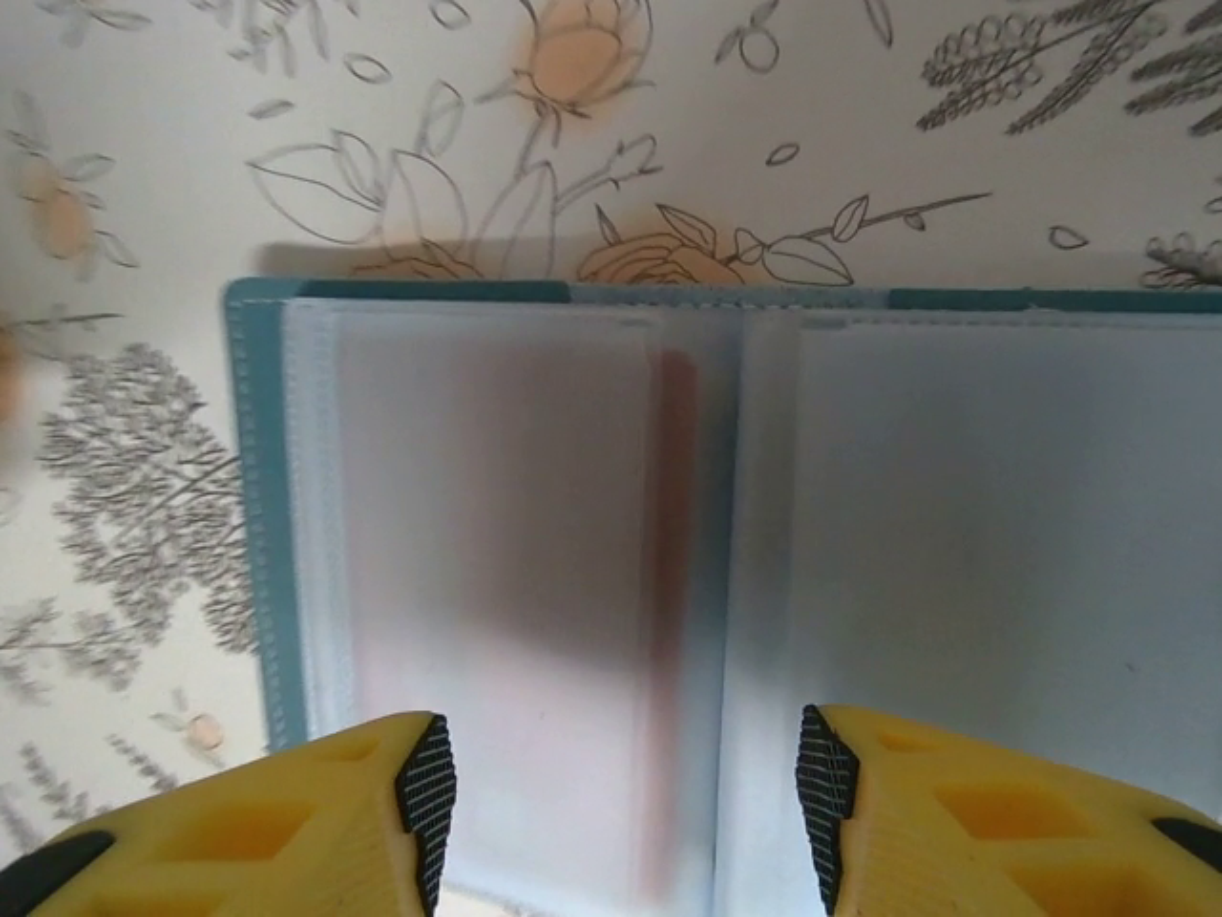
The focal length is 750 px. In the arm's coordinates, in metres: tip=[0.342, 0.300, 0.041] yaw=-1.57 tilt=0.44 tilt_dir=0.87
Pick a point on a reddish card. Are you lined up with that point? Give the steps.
Reddish card: pixel (669, 537)
Going straight down, the gripper lands at: (662, 684)
Gap right in the picture ≈ 0.001 m
Gap up in the picture ≈ 0.022 m
Picture right, in the arm's axes = (cos(yaw), sin(yaw)) = (cos(-1.57), sin(-1.57)) = (0.001, -1.000)
Picture up, in the arm's axes = (-sin(yaw), cos(yaw)) = (1.000, 0.001)
Move = gap right * picture right + gap up * picture up = 0.001 * (0.001, -1.000) + 0.022 * (1.000, 0.001) = (0.022, -0.001) m
Goal = tip + move = (0.342, 0.300) + (0.022, -0.001) = (0.364, 0.299) m
Distance to move = sqrt(0.022^2 + (-0.001)^2) = 0.022 m
Lined up (within 0.02 m)? 0.022 >= 0.02, so no
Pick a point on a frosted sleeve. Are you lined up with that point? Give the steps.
Frosted sleeve: pixel (480, 574)
Going straight down, the gripper lands at: (662, 684)
Gap right in the picture ≈ -0.030 m
Gap up in the picture ≈ 0.013 m
Picture right, in the arm's axes = (cos(yaw), sin(yaw)) = (cos(-1.57), sin(-1.57)) = (0.001, -1.000)
Picture up, in the arm's axes = (-sin(yaw), cos(yaw)) = (1.000, 0.001)
Move = gap right * picture right + gap up * picture up = -0.030 * (0.001, -1.000) + 0.013 * (1.000, 0.001) = (0.013, 0.030) m
Goal = tip + move = (0.342, 0.300) + (0.013, 0.030) = (0.355, 0.330) m
Distance to move = sqrt(0.013^2 + 0.030^2) = 0.033 m
Lined up (within 0.02 m)? 0.033 >= 0.02, so no
